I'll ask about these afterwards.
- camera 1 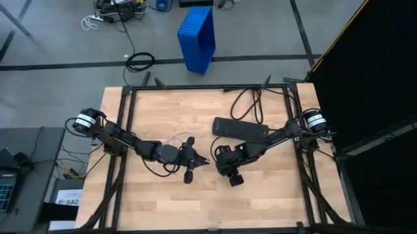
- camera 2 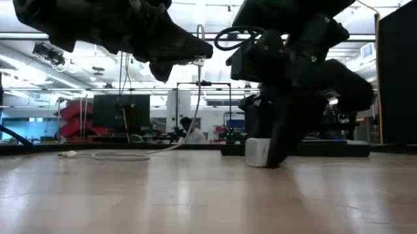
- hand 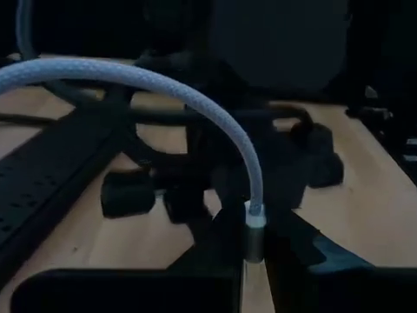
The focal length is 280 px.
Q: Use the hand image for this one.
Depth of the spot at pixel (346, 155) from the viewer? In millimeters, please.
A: 409
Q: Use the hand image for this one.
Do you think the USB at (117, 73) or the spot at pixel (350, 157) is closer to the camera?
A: USB at (117, 73)
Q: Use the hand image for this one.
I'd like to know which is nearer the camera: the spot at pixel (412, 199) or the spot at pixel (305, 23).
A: spot at pixel (305, 23)
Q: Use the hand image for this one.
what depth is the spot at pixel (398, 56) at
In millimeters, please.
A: 493
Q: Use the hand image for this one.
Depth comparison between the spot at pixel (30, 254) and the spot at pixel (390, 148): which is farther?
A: spot at pixel (390, 148)
